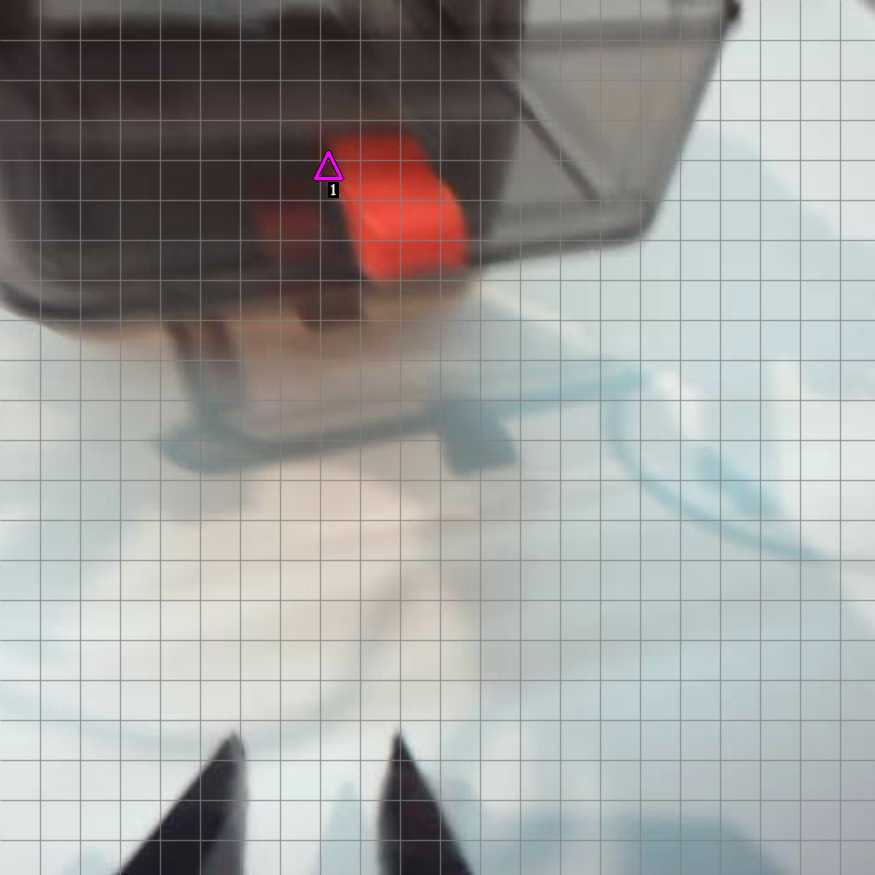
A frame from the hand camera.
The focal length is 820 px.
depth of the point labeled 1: 143 millimetres
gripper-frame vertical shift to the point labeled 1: Up: 51 millimetres
